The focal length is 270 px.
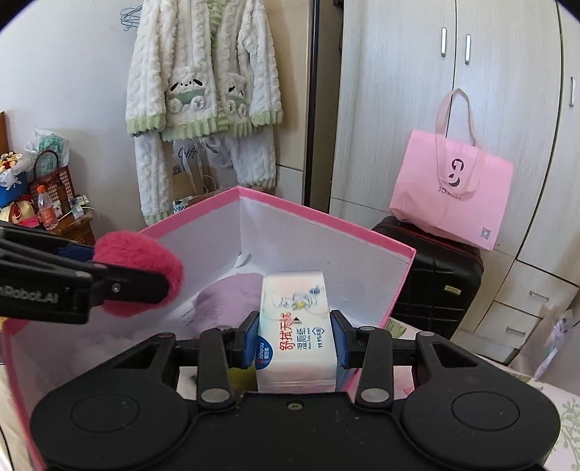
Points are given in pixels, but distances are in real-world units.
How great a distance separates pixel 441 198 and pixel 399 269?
528 mm

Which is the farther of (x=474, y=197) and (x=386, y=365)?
(x=474, y=197)

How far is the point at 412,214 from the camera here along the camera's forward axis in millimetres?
672

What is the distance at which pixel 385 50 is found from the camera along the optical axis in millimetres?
592

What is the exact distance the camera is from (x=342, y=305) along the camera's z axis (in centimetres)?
28.4

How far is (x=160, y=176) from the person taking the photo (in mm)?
796

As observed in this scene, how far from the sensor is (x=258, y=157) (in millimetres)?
1056

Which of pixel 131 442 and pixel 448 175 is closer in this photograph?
pixel 131 442

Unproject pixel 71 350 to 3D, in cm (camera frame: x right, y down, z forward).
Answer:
(-19.4, 8.2, 16.5)

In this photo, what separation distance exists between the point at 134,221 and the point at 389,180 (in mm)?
1298

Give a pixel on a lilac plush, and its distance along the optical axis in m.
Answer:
(225, 294), 0.219 m

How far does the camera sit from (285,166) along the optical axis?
111.5cm

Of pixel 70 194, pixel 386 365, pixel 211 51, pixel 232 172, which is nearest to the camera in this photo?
pixel 386 365

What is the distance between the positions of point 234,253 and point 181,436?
30.0cm

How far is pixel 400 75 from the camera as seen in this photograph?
2.022 ft

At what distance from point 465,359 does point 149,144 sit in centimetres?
91.1

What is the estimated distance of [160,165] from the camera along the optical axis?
0.778 meters

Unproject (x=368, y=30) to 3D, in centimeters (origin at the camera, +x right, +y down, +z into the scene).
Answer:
(22.8, -68.2, 57.8)
